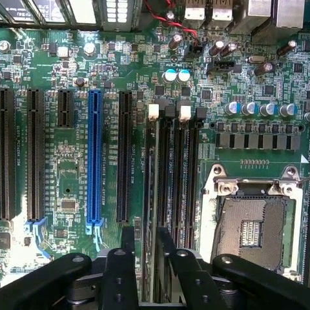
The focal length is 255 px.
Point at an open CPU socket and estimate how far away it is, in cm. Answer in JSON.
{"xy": [252, 223], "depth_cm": 18.6}
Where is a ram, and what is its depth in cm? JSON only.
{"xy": [155, 188], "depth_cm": 18.2}
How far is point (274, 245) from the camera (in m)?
0.19
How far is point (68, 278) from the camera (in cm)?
8.9
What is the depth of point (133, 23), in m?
0.17
